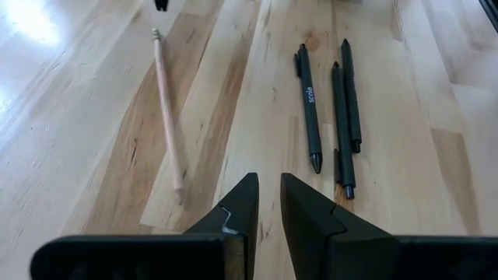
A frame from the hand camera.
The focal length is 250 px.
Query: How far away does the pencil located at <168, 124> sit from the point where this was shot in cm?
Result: 20.3
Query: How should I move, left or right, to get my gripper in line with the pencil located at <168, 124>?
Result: left
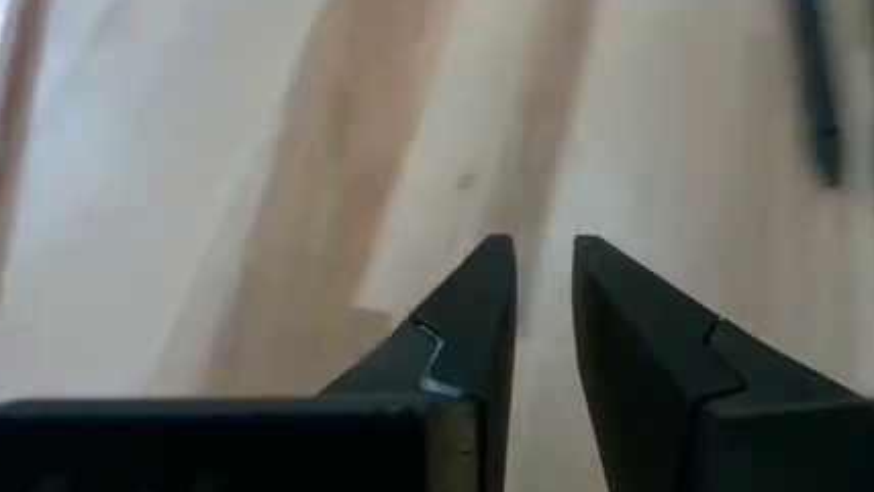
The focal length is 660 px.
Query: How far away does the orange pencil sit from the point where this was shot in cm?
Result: 19.2
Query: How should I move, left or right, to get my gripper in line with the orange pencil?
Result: left
